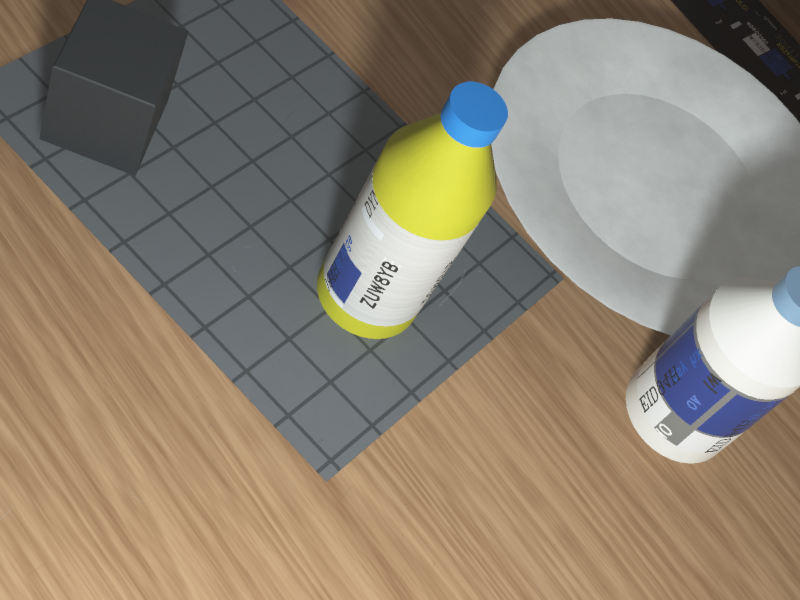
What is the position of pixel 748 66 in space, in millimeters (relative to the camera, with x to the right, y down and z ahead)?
(548, -367, 2148)

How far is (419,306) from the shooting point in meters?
0.768

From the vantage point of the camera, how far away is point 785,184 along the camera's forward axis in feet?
3.106

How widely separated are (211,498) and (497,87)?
0.346m

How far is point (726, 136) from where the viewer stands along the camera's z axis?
960mm

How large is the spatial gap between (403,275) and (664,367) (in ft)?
0.549

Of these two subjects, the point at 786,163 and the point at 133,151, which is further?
the point at 786,163

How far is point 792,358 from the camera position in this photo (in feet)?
2.385

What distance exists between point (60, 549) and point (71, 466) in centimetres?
4.4

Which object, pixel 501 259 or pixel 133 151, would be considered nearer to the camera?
pixel 133 151

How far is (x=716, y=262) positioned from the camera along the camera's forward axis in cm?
89.6

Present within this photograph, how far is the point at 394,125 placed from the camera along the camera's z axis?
871mm

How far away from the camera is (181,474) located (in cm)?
70.3

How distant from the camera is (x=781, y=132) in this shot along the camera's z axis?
96.6 centimetres

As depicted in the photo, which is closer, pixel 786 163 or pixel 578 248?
pixel 578 248

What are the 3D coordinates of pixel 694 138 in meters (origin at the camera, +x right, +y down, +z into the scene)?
(0.205, -0.112, 0.950)

